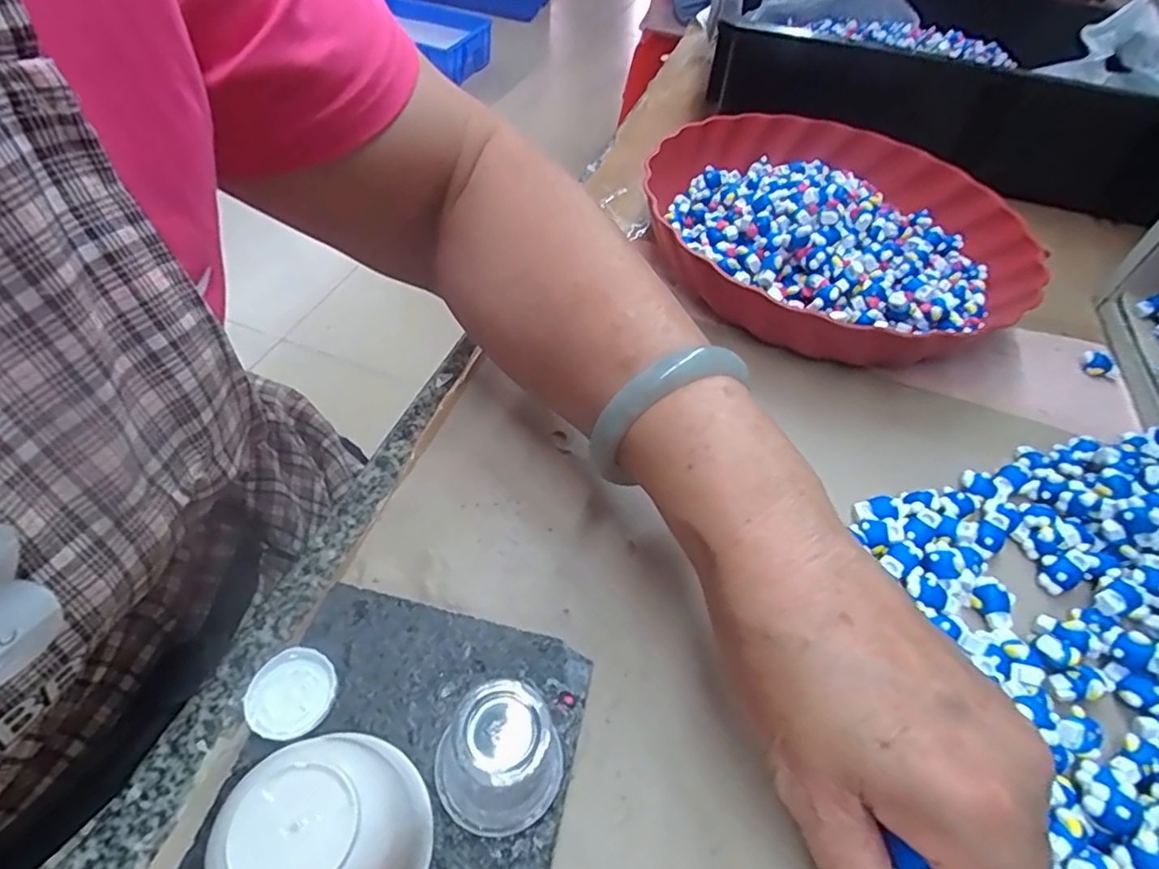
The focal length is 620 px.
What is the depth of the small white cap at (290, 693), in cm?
19.7
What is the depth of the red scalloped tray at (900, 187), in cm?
41.5
